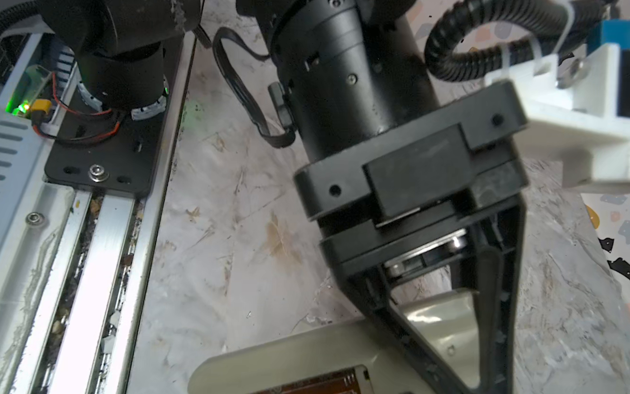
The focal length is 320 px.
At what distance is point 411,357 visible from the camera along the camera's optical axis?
4.16 inches

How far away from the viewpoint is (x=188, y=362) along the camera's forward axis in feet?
0.799

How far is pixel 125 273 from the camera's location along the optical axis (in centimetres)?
25.9

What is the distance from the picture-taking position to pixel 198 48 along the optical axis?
0.397 m

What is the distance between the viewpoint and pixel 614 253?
554mm

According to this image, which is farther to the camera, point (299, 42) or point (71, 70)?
point (71, 70)

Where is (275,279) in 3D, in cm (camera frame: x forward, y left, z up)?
(29.7, 3.5, -7.3)

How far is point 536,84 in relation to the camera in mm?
126

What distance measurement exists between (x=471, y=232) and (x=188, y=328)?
0.762 feet

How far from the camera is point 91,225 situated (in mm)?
269

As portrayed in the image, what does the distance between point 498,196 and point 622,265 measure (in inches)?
27.12

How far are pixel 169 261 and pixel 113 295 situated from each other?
0.143 feet

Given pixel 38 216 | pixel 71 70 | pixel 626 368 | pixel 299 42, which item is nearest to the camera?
pixel 299 42

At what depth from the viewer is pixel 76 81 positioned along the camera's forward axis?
0.318m

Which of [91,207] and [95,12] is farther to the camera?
[91,207]

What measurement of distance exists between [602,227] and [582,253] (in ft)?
0.420

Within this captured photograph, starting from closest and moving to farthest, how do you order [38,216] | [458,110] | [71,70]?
[458,110]
[38,216]
[71,70]

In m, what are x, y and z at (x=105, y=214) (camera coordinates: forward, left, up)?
(0.274, 0.167, -0.015)

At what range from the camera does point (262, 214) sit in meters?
0.325

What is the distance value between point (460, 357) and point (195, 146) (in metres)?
0.297

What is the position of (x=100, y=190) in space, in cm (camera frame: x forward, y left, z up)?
(27.7, 17.1, 0.3)

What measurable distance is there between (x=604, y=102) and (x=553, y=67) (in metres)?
0.024

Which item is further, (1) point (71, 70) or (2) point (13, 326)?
(1) point (71, 70)
